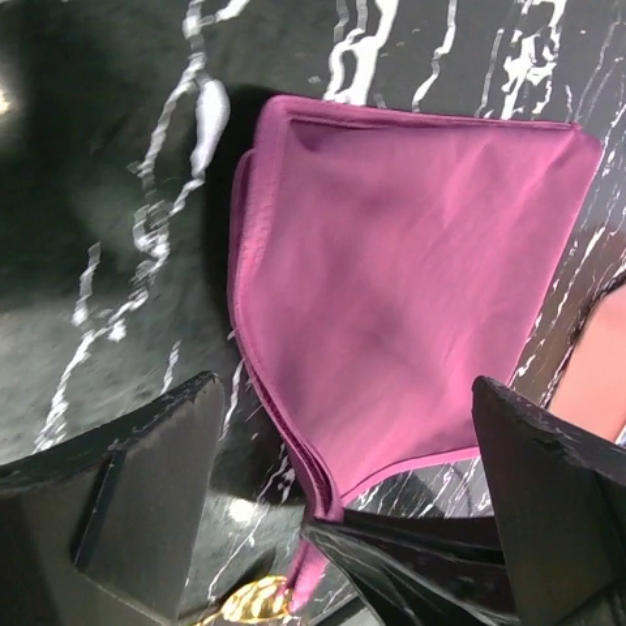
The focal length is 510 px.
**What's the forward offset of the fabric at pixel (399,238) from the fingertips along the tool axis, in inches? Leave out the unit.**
3.8

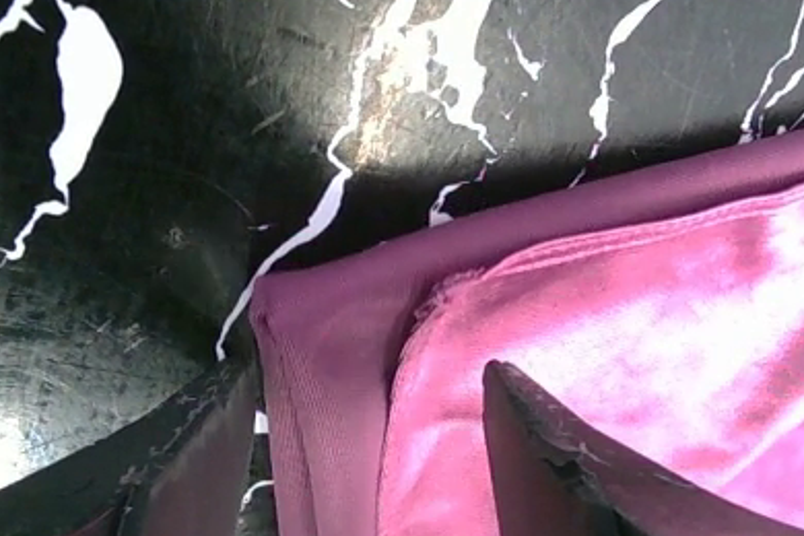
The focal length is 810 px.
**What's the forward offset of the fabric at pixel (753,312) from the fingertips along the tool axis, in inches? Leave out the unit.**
1.6

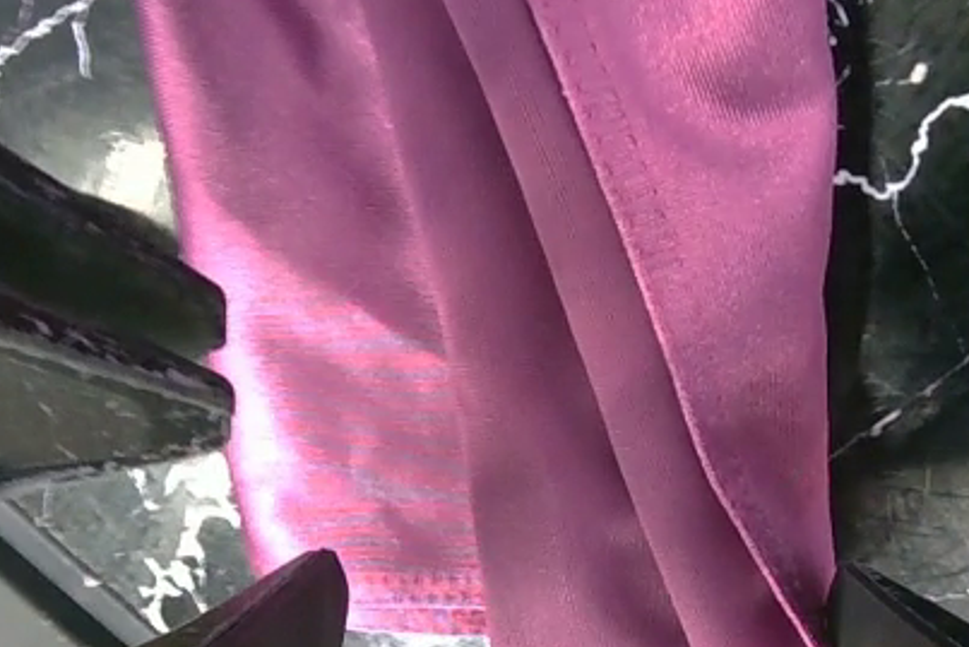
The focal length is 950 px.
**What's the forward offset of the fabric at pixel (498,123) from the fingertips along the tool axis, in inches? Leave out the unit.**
1.3

